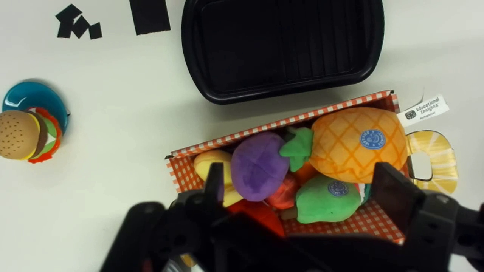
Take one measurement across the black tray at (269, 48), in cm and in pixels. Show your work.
Actual size ~ 25.3 cm
Edge pixels: (183, 51), (380, 51)
Size in pixels = 380 - 183 = 197 px
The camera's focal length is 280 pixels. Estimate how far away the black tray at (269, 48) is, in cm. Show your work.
Distance from the camera = focal length * actual size / size in pixels = 280 * 25.3 / 197 = 36.0 cm
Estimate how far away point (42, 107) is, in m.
0.404
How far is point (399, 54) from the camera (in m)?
0.381
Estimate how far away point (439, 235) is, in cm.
8.7
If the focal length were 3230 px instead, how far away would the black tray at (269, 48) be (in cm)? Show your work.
Distance from the camera = focal length * actual size / size in pixels = 3230 * 25.3 / 197 = 414.8 cm
